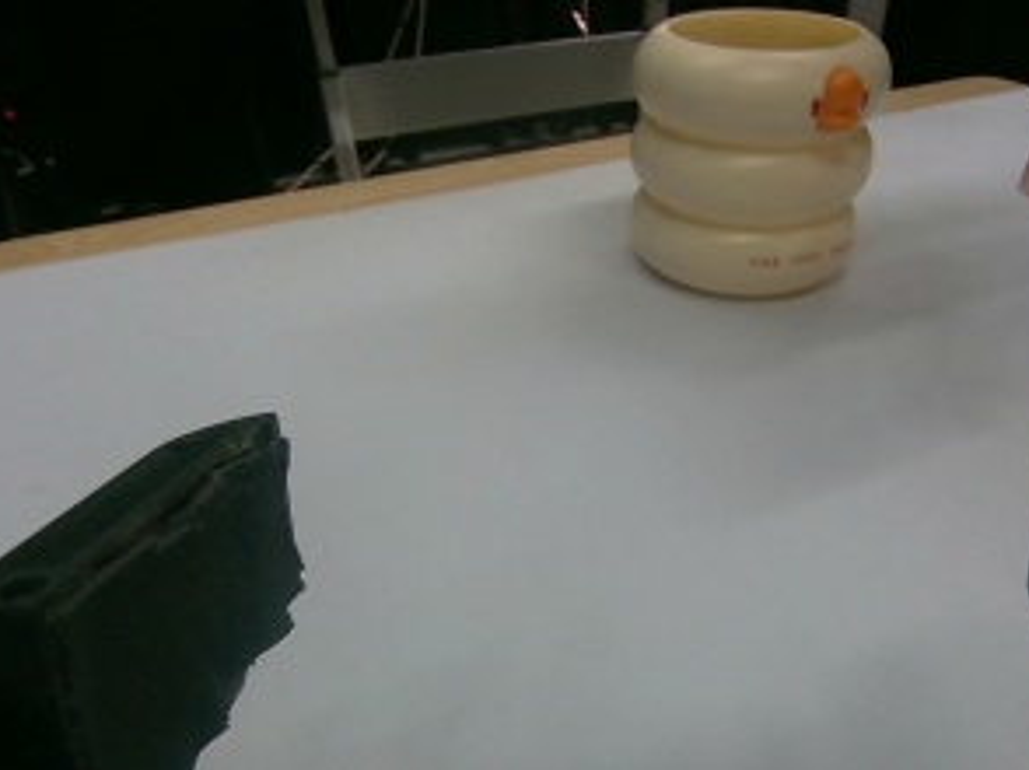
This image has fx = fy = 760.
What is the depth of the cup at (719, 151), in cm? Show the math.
Real size ≈ 9.7 cm
Edge pixels: (631, 147), (869, 158)
Apparent size = √((869 − 631)² + (158 − 147)²) = 238 px
Distance = focal length × real size / apparent size = 760 × 9.7 / 238 = 31.0 cm
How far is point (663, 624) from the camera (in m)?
0.199
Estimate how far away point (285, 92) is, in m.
1.587
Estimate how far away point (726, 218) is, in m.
0.307
